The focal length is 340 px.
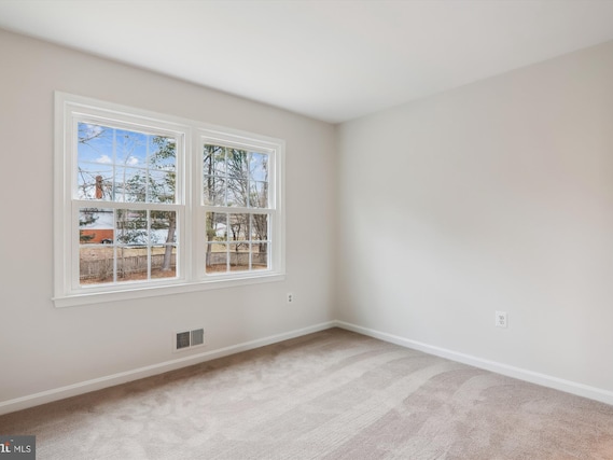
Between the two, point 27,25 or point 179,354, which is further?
point 179,354

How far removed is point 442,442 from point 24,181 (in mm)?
3146

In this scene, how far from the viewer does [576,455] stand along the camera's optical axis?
1.86 metres

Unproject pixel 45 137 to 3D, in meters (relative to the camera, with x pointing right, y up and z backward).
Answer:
(-1.84, 0.65, -2.42)

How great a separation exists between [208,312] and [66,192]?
1.53 m

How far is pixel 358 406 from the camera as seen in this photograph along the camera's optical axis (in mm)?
2362

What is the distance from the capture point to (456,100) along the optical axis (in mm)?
3200

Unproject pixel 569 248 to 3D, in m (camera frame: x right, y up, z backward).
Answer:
(1.97, -0.14, -2.58)

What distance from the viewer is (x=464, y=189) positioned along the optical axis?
316cm

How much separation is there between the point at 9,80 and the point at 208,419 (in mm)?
2598

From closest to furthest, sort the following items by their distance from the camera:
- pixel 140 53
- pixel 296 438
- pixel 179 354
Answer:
pixel 296 438
pixel 140 53
pixel 179 354

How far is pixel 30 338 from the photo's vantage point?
235 cm

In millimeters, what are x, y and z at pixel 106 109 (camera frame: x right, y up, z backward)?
(-1553, 935, -2657)

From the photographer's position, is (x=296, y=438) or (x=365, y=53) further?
(x=365, y=53)

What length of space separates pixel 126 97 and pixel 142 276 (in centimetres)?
147

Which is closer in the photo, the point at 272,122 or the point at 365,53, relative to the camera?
the point at 365,53

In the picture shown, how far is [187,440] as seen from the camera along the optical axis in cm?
198

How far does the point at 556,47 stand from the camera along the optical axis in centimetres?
250

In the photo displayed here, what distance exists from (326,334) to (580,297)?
95.1 inches

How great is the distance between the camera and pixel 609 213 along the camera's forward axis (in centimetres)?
241

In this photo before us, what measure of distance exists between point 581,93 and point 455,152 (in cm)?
98

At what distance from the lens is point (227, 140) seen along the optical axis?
3.41 m

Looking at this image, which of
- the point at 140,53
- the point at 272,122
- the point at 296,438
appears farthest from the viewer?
the point at 272,122
